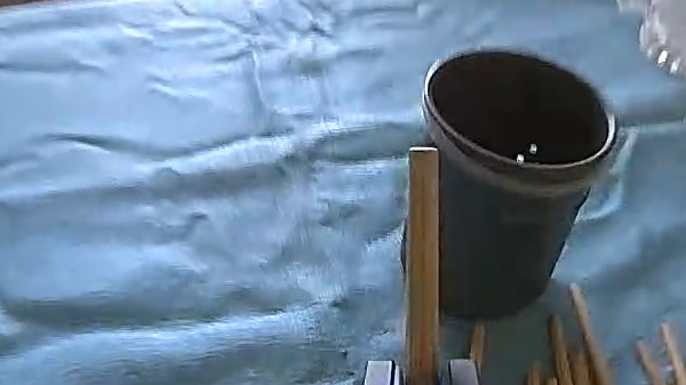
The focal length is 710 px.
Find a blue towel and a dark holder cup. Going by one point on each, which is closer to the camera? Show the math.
Blue towel: pixel (62, 238), depth ≈ 32.8 cm
Dark holder cup: pixel (513, 191), depth ≈ 27.0 cm
Comparison: 27.0 < 32.8
Answer: dark holder cup
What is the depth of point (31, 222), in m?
0.332
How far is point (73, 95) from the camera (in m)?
0.413
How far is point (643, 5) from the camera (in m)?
0.615
